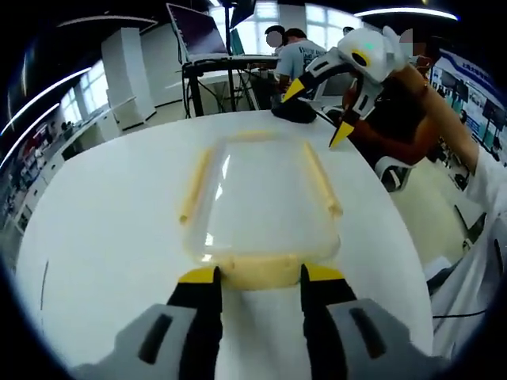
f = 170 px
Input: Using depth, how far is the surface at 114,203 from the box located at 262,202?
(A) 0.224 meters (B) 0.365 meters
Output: (A) 0.224 meters
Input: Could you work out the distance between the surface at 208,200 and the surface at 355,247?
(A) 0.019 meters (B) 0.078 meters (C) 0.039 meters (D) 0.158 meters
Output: (D) 0.158 meters
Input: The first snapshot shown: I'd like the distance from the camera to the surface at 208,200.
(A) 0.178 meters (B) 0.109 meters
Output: (A) 0.178 meters
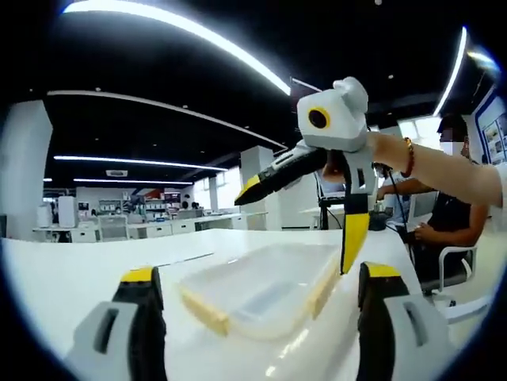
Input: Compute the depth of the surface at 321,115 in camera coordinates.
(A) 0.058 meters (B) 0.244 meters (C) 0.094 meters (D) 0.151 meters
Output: (D) 0.151 meters
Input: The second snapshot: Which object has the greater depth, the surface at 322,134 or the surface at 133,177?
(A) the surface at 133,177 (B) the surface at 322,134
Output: (A) the surface at 133,177
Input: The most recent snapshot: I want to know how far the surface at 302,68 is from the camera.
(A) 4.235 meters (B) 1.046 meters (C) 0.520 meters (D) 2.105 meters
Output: (D) 2.105 meters
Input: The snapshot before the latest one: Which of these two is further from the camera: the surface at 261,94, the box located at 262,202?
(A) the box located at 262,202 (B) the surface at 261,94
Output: (B) the surface at 261,94
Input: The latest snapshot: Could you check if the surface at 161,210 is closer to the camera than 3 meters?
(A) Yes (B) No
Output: (B) No
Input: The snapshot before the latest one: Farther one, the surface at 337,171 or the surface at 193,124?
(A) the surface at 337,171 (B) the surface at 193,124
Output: (B) the surface at 193,124
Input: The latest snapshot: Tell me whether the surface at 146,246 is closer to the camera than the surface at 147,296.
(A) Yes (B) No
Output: (B) No
